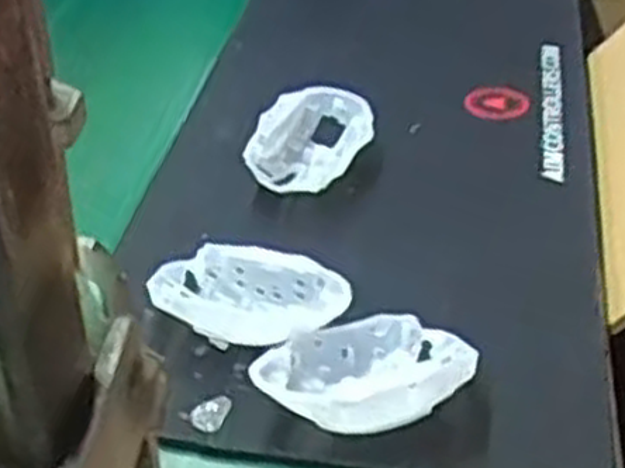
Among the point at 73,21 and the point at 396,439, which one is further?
the point at 73,21

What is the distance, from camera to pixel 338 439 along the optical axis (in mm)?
522

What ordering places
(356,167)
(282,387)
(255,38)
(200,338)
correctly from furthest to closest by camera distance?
(255,38)
(356,167)
(200,338)
(282,387)

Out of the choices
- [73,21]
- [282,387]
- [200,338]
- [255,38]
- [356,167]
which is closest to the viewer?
[282,387]

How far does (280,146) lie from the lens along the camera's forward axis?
2.439 feet

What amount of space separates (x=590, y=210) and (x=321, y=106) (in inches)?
7.88

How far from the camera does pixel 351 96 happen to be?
0.766m

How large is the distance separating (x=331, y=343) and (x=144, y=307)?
0.115 meters

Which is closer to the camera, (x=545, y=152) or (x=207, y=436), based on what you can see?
(x=207, y=436)

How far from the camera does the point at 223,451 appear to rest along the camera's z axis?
0.528m

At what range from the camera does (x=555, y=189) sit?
0.742 metres

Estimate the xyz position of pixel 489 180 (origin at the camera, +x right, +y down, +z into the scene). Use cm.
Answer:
(12.4, -3.7, 75.8)

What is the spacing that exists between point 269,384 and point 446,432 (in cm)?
9.2

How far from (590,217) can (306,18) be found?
36.8cm

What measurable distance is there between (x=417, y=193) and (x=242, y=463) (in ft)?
0.902

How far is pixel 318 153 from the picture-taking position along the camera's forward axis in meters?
0.738

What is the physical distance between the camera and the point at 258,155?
2.327 feet

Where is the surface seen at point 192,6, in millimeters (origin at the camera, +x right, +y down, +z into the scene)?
(-155, -292, 1375)

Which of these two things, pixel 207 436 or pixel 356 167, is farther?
pixel 356 167

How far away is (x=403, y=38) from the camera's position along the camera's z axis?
38.18 inches

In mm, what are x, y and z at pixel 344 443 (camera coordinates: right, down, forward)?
(16, 104, 522)

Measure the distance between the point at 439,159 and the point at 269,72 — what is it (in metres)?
0.204

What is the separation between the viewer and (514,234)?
71.8cm
